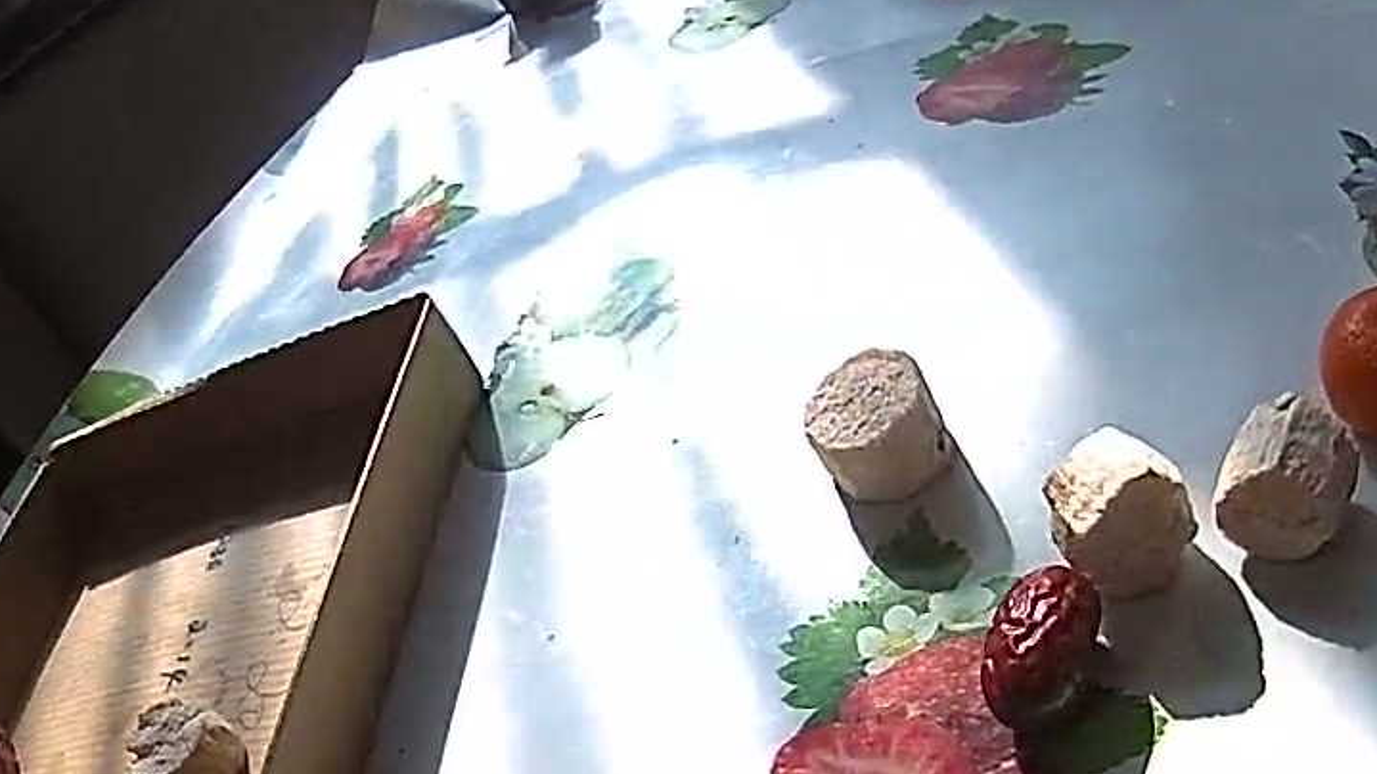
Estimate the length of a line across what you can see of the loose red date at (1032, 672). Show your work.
Physical size ≈ 3.2 cm
Edges: (1014, 731), (1066, 565)
Size in the image = √((1066 - 1014)² + (731 - 565)²) = 174 px
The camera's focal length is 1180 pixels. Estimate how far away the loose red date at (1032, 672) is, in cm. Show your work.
Distance = focal length · physical size / size in the image = 1180 · 3.2 / 174 = 21.7 cm
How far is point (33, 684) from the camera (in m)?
0.364
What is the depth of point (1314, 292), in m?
0.253
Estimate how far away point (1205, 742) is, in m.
0.194
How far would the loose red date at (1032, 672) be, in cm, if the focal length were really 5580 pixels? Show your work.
Distance = focal length · physical size / size in the image = 5580 · 3.2 / 174 = 102.6 cm
